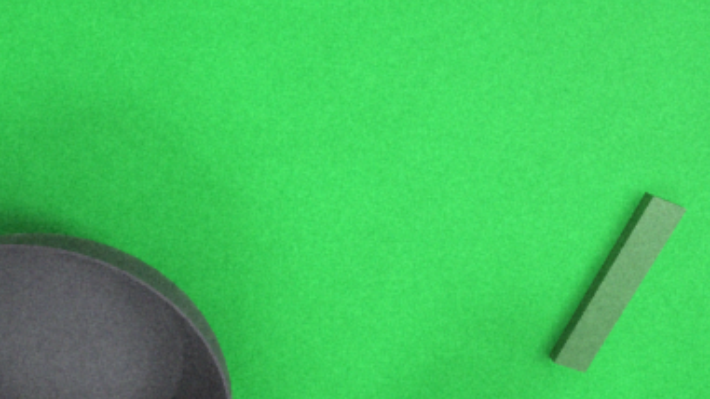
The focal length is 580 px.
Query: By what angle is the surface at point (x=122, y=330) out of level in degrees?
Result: 0
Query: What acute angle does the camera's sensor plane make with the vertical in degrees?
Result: 71
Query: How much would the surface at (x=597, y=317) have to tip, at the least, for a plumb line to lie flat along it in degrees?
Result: 90
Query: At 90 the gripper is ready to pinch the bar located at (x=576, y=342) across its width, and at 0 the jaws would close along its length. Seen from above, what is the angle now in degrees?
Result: 69
